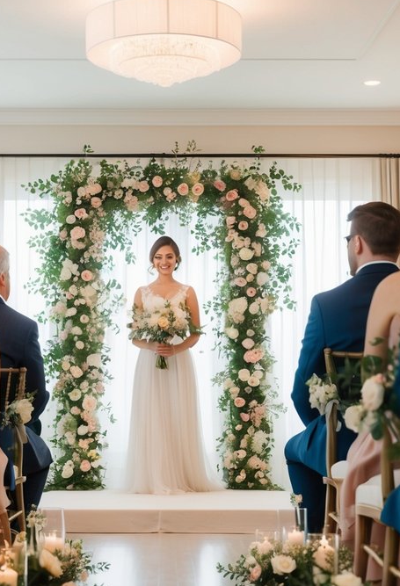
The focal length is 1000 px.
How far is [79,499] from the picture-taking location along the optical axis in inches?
312

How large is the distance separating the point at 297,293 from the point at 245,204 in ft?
3.29

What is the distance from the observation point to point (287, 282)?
9306 millimetres

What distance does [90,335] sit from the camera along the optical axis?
8.97 meters

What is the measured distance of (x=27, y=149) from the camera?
9484 mm

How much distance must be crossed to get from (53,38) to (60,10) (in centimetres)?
59

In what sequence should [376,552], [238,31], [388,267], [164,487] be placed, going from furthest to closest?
[164,487] > [238,31] > [388,267] > [376,552]

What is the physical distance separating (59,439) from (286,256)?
2698 millimetres

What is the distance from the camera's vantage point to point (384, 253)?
15.4 ft

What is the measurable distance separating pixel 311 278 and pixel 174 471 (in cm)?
235

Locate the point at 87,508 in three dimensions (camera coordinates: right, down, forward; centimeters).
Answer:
(-83, 159, 728)

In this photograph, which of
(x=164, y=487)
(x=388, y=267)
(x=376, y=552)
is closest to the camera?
(x=376, y=552)

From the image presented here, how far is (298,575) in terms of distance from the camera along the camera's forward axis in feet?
14.3

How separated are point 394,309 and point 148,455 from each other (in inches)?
193

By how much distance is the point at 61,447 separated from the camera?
29.0 feet

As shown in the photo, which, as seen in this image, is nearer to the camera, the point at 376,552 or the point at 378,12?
the point at 376,552

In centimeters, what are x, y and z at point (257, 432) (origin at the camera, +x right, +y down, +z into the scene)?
(51, 126, 896)

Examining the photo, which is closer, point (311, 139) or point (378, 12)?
point (378, 12)

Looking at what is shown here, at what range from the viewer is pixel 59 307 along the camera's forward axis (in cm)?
892

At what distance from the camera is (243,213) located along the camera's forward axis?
30.0ft

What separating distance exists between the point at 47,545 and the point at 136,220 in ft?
17.5

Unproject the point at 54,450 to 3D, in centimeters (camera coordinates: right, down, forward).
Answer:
(-134, 145, 912)

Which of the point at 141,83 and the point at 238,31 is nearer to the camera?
the point at 238,31
